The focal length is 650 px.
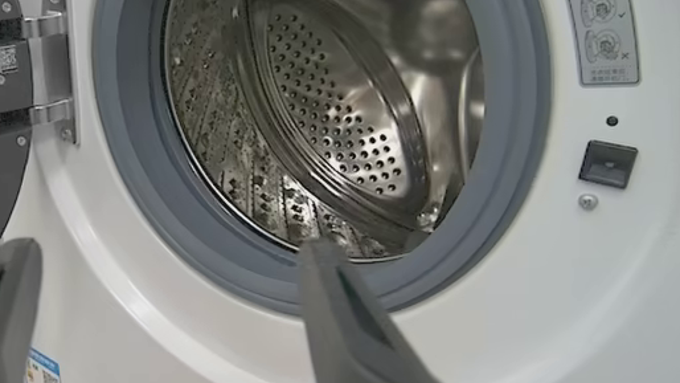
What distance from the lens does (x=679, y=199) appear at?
0.377 metres

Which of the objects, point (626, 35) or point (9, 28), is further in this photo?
point (9, 28)

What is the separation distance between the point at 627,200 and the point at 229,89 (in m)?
0.560

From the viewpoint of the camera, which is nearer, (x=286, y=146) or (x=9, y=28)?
(x=9, y=28)

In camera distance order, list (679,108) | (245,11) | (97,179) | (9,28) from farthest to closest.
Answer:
(245,11) → (97,179) → (9,28) → (679,108)

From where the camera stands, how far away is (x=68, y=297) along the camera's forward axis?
0.614 meters

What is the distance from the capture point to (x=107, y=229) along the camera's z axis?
0.584 m

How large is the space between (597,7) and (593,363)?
0.193m

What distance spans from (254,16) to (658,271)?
2.061 ft

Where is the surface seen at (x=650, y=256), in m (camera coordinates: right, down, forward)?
(0.154, 0.034, 0.391)

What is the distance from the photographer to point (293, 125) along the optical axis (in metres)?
0.901

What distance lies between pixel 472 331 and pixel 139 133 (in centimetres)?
30.7

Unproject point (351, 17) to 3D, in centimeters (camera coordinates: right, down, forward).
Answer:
(0.9, -21.0, 82.6)

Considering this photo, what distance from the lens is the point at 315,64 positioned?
867 mm

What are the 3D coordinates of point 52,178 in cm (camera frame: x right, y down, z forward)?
(-27.2, -1.4, 57.8)

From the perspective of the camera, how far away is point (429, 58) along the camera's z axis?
0.807 meters

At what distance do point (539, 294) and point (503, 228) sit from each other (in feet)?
0.144

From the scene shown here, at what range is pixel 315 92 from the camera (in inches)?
34.54

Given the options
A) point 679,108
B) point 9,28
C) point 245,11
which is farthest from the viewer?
point 245,11

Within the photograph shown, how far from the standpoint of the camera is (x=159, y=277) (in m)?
0.574

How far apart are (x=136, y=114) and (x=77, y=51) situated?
0.249ft

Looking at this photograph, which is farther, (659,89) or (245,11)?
(245,11)

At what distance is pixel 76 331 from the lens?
2.065ft
